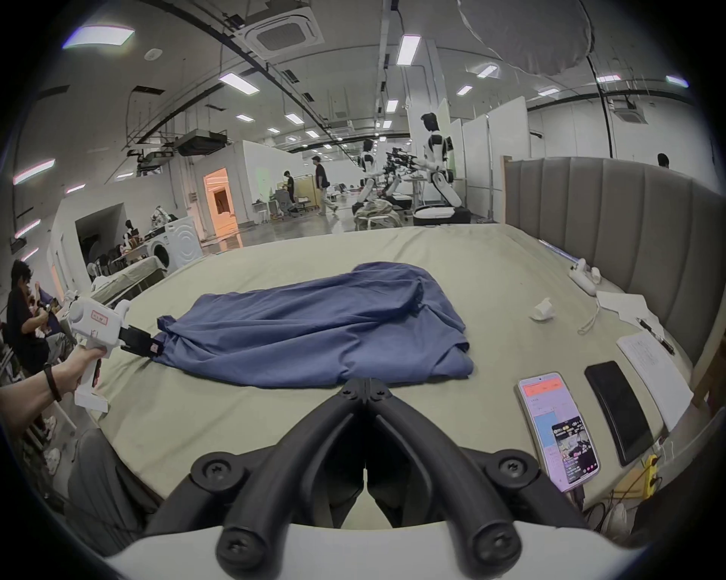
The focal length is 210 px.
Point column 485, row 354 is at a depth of 25.9 cm.
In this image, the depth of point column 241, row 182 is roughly 596.8 cm.
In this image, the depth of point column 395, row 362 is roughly 26.2 cm.
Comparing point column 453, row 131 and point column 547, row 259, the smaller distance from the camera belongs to point column 547, row 259.
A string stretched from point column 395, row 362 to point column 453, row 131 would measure 496.7 cm.
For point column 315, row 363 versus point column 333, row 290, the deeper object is point column 333, row 290.
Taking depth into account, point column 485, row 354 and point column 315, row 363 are 23.6 cm apart.
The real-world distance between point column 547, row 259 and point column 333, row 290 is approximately 64.4 cm.
